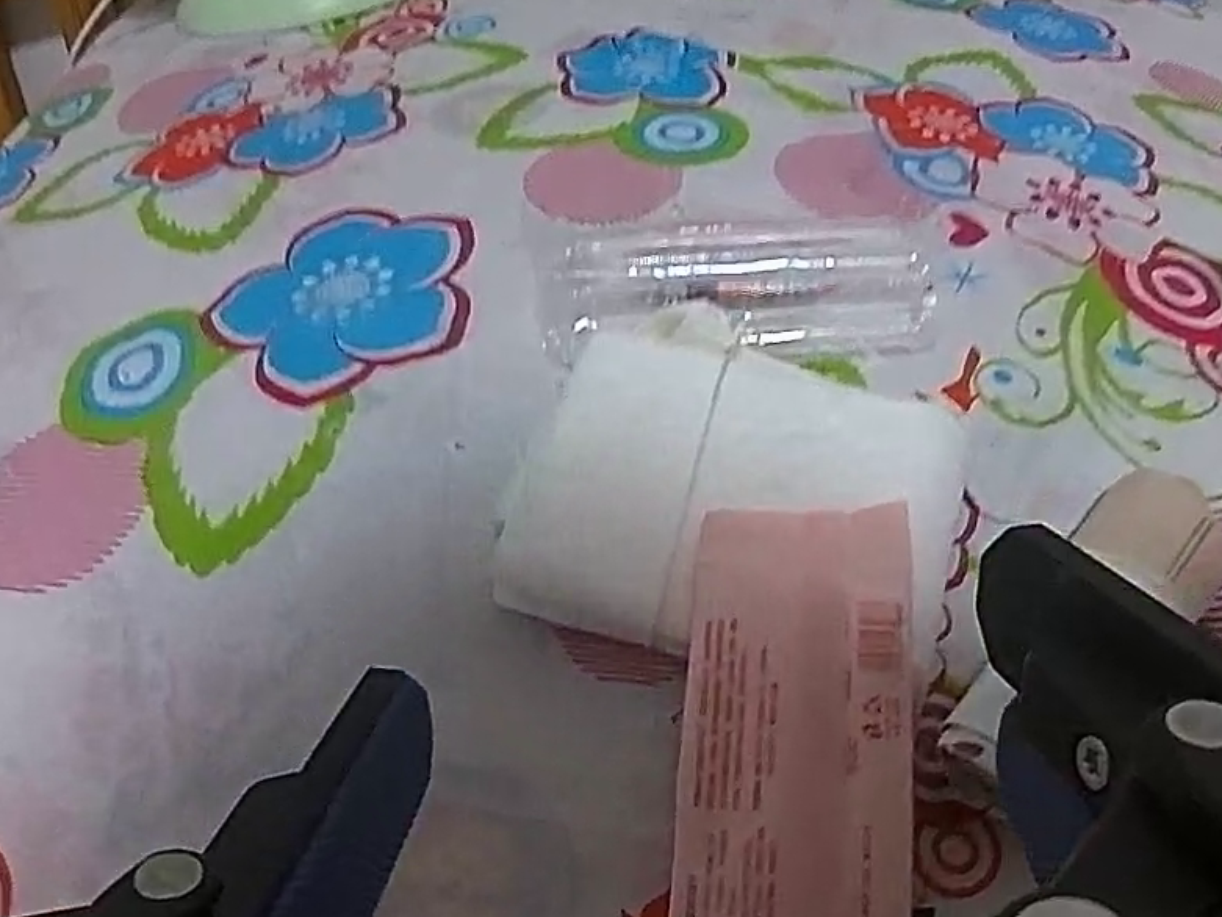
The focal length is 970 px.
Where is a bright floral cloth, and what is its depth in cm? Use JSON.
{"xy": [171, 443], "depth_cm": 22.3}
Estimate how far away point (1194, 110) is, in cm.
38.5
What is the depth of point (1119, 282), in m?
0.280
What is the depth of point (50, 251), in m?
0.289
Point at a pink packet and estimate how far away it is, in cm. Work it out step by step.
Pixel: (797, 719)
Opposite edges: (679, 759), (911, 767)
Apparent size = √((911 − 679)² + (767 − 759)²) = 232 px
True size ≈ 3.8 cm
Distance from the camera = focal length × true size ÷ apparent size = 970 × 3.8 ÷ 232 = 15.9 cm
